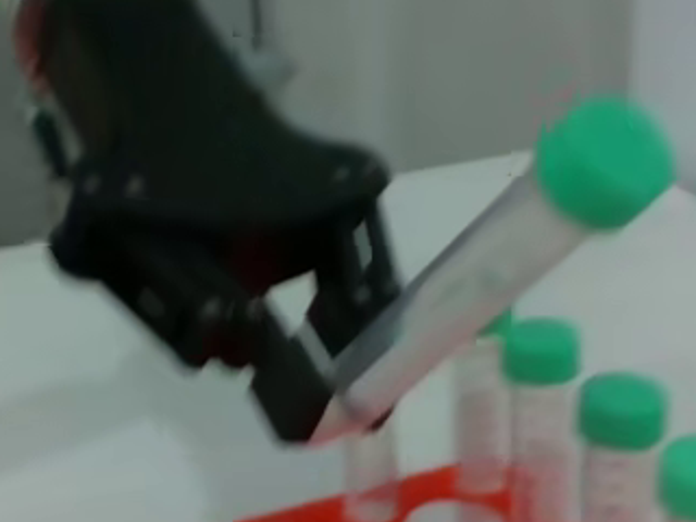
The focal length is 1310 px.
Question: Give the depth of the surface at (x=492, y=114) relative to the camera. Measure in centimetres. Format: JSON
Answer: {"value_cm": 129}

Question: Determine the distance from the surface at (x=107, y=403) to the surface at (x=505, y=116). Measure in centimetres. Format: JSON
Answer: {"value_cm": 72}

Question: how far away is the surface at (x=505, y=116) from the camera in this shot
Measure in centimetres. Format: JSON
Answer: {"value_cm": 126}

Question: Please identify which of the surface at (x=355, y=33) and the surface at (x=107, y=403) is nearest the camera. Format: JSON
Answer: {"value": "surface at (x=107, y=403)"}

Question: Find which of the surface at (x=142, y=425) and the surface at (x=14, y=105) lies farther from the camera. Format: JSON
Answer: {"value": "surface at (x=14, y=105)"}

